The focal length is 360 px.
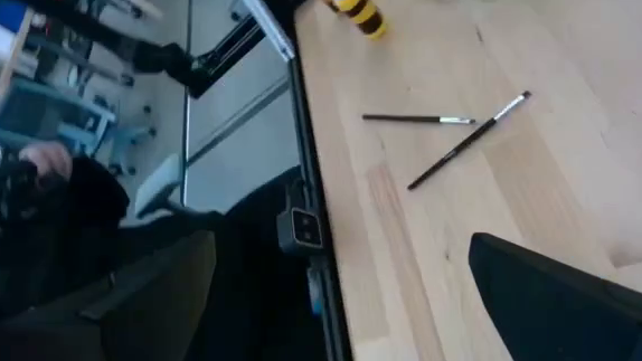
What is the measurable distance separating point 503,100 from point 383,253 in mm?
190

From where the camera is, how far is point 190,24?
318.1 centimetres

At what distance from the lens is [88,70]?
3502 millimetres

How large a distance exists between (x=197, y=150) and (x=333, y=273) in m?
2.250

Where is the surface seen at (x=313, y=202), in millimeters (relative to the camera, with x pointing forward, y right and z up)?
(462, -10, -28)

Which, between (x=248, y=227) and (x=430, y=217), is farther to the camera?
(x=248, y=227)

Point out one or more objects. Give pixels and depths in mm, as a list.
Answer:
- black frame rail (317,207): 453 mm

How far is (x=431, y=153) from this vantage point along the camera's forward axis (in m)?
0.381

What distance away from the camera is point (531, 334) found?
8.2cm

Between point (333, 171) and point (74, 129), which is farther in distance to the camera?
point (74, 129)

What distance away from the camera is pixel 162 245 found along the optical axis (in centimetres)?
65.6

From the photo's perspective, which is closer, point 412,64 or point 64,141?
point 412,64

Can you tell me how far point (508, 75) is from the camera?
0.354 meters

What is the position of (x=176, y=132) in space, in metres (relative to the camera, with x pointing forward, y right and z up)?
(2.761, -1.111, 0.368)

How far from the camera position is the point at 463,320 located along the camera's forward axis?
0.310 metres

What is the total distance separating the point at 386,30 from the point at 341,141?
0.518ft

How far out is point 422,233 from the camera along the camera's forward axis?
0.360 meters

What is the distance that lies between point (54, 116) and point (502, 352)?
3245mm
